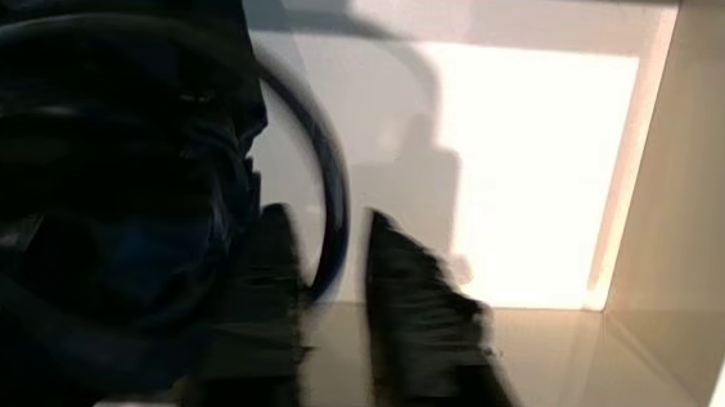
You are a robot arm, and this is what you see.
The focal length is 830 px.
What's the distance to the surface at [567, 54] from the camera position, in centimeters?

26.1 centimeters

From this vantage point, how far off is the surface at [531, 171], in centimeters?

26.9 centimeters

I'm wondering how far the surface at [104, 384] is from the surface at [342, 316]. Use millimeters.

103 millimeters

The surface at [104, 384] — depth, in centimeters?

17.5 centimeters

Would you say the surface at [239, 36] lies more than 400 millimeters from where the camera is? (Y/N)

N

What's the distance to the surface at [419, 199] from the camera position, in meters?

0.266 meters

